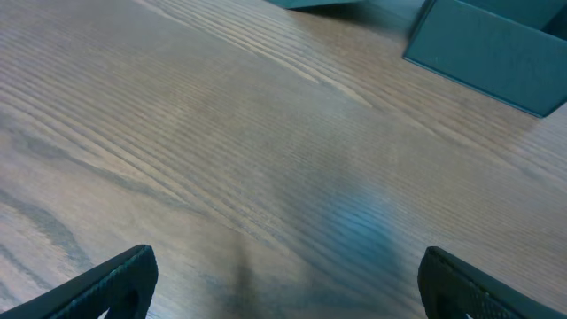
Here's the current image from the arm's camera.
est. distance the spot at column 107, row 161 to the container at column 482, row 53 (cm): 38
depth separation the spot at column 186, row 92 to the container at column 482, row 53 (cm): 4
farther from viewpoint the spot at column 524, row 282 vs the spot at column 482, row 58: spot at column 482, row 58
